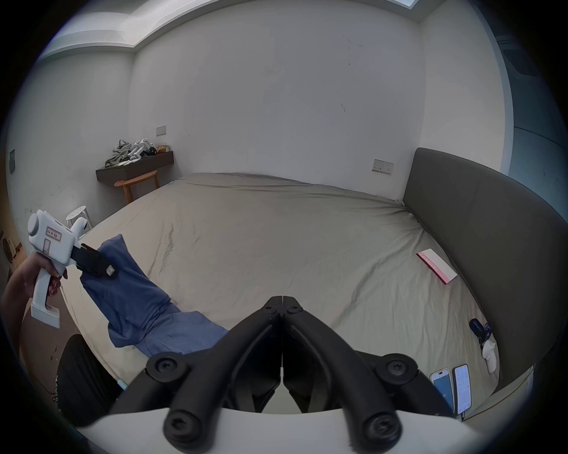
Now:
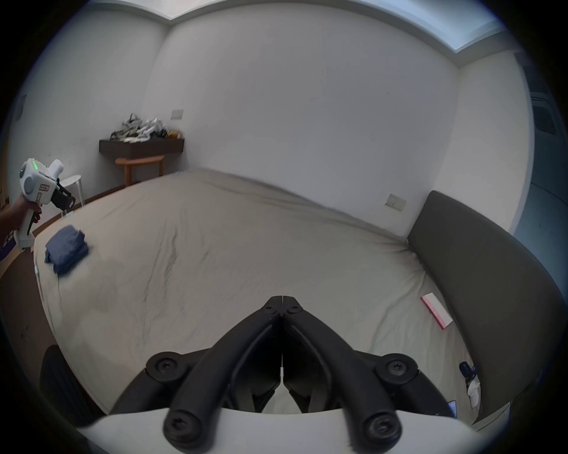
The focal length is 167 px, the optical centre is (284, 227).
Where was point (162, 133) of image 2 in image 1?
[151, 150]
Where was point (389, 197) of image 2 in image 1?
[374, 163]
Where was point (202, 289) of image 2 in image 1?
[193, 266]
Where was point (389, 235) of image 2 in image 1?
[382, 199]
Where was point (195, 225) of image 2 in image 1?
[189, 220]
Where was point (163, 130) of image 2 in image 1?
[152, 148]
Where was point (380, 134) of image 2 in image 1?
[351, 103]
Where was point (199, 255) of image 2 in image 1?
[191, 242]
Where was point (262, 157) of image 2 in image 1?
[245, 150]
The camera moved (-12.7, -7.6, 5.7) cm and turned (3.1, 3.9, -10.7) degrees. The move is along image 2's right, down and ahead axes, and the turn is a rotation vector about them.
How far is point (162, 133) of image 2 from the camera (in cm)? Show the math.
Match in image 1: (151, 150)
Lens distortion: too large to triangulate
Estimated depth ≈ 108.6 cm
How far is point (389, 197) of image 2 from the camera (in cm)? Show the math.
Match in image 1: (374, 163)
Lens distortion: too large to triangulate
Estimated depth ≈ 115.9 cm
